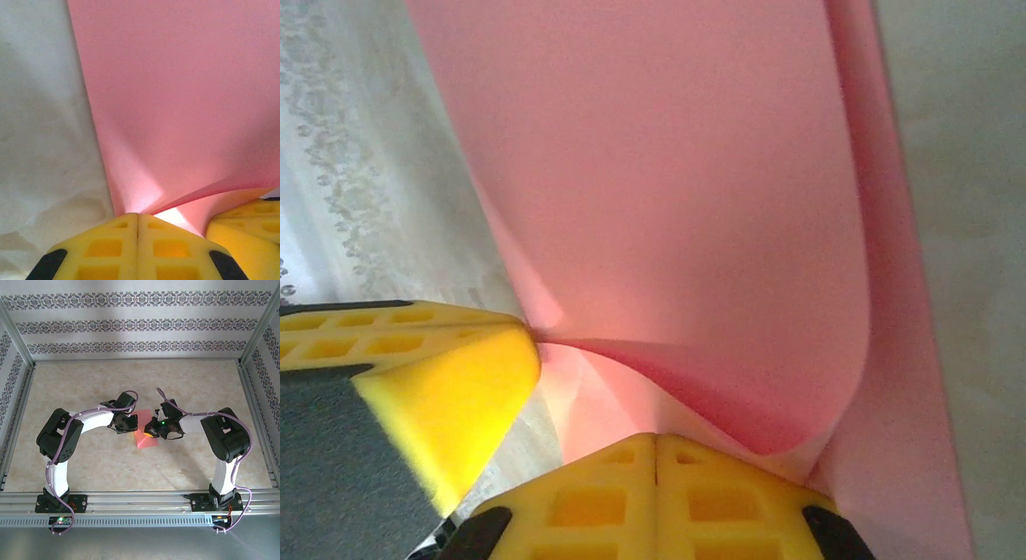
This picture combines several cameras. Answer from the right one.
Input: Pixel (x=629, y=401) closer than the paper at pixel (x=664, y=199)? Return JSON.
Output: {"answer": false}
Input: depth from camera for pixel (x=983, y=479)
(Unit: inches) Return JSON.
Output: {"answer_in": 1.9}
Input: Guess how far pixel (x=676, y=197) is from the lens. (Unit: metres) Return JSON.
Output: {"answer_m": 0.066}
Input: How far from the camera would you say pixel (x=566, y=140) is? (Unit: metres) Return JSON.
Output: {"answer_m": 0.082}
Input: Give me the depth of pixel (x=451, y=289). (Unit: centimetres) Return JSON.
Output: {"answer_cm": 17.1}
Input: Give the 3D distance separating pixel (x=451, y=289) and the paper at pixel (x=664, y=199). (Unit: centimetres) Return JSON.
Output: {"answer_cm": 13.0}
